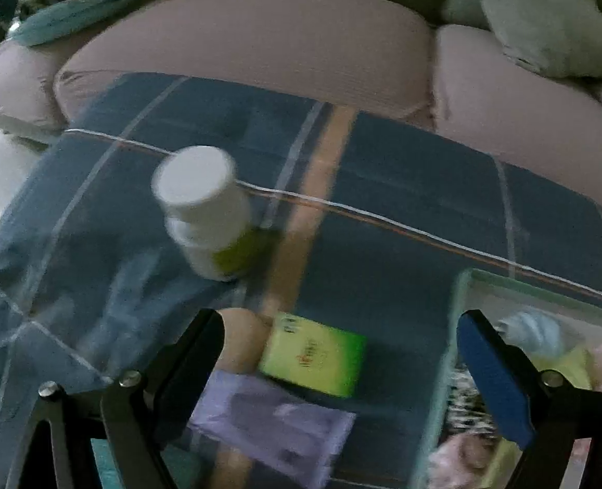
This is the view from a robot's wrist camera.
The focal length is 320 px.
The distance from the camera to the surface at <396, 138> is 33.8 centimeters.
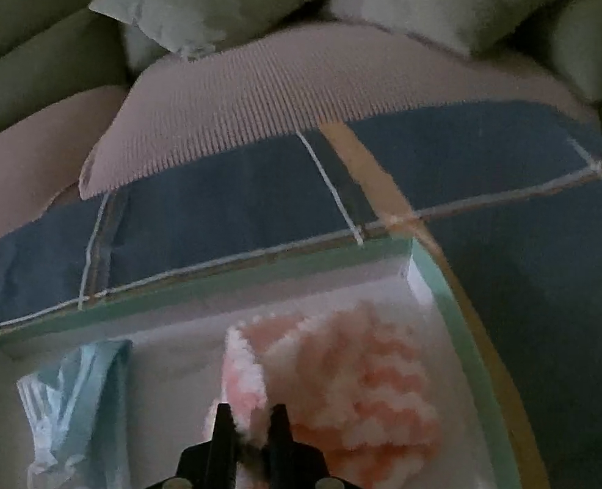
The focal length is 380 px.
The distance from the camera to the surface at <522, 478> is 12.1 centimeters.
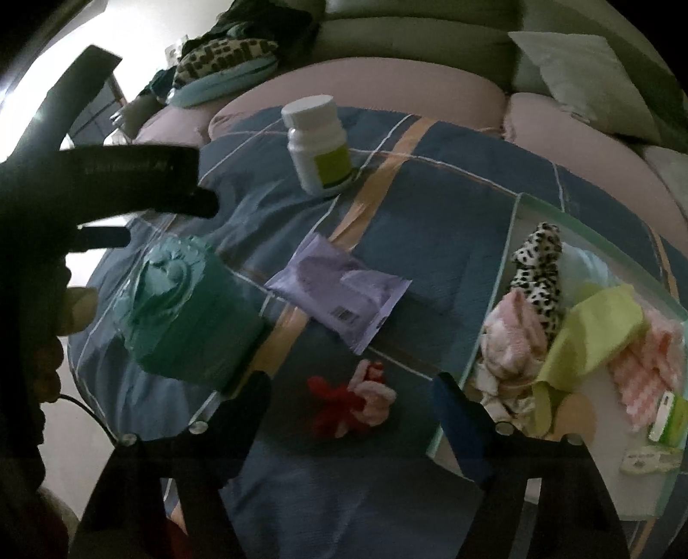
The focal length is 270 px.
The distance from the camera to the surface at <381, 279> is 18.7 centimeters.
